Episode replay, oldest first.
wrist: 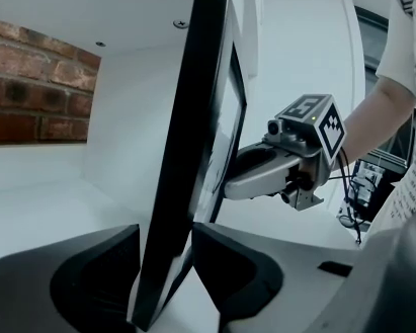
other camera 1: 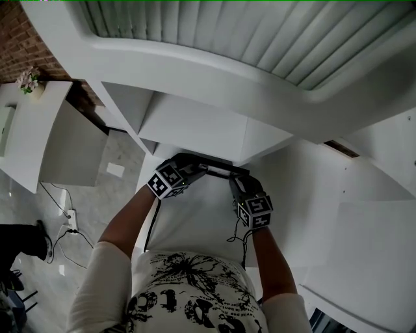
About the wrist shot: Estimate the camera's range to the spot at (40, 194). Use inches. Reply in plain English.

I'd estimate 5.3 inches.

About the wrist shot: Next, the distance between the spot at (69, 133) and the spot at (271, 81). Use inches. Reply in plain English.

My estimate is 36.0 inches.

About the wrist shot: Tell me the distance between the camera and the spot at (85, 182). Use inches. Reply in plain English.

8.6 inches or so.

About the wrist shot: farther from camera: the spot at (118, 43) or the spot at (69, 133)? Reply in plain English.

The spot at (69, 133).

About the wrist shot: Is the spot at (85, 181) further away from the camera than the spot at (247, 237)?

yes

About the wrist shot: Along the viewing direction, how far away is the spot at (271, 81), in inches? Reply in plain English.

Close to 29.7 inches.

